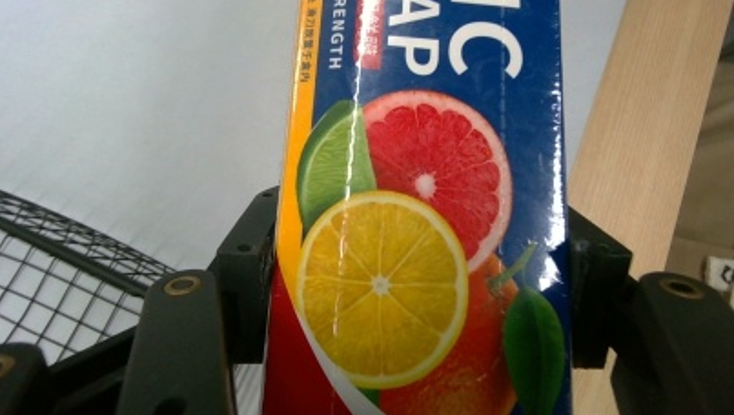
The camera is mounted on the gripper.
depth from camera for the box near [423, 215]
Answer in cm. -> Approximately 7.4cm.
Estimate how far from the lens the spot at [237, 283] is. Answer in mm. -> It's about 74mm away.
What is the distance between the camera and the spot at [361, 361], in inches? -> Close to 2.7in.
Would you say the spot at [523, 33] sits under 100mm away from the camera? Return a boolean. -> True
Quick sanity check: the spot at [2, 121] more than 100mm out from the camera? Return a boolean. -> True
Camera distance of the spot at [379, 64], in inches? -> 3.2in from the camera.
